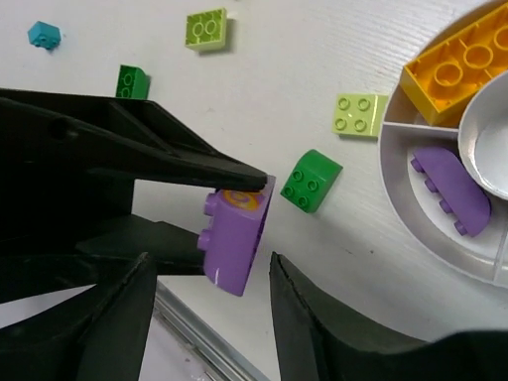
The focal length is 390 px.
### If this photo were flipped left-to-right, would the dark green lego at (316,172) be to the left or right of the purple lego at (230,239)?
left

### To widen the gap between the dark green lego at (316,172) and the purple lego at (230,239), which way in the picture should the dark green lego at (316,172) be slid, left or right?
right

